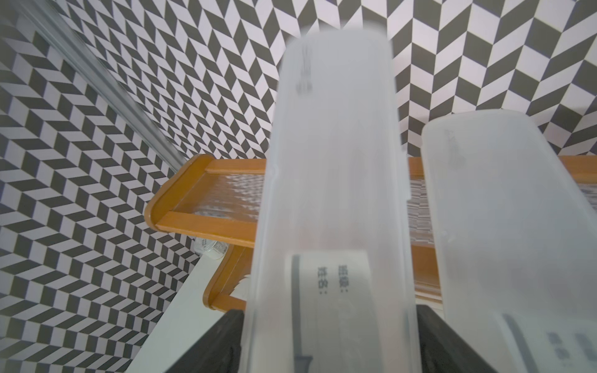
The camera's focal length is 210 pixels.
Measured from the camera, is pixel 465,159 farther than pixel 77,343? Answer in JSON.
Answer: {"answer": false}
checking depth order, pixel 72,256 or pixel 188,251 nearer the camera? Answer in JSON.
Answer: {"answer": "pixel 72,256"}
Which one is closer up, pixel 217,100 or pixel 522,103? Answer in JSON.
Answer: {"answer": "pixel 522,103"}
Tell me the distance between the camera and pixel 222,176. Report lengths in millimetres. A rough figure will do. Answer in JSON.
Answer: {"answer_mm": 255}
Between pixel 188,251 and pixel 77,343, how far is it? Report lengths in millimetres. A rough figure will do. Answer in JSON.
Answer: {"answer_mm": 262}
